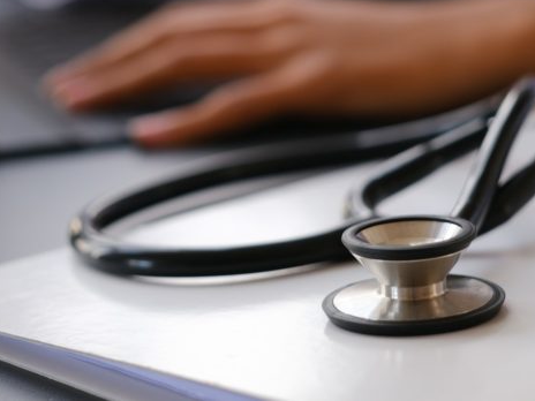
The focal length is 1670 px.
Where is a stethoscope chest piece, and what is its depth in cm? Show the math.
Location: (413, 280)
Edge pixels: (325, 299), (496, 285)
Span in the image = √((496 − 325)² + (299 − 285)²) = 172 px
Actual span ≈ 4.3 cm
Distance = focal length × actual span / span in the image = 1670 × 4.3 / 172 = 41.8 cm
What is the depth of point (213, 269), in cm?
45.3
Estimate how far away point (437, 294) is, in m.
0.422
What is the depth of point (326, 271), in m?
0.456
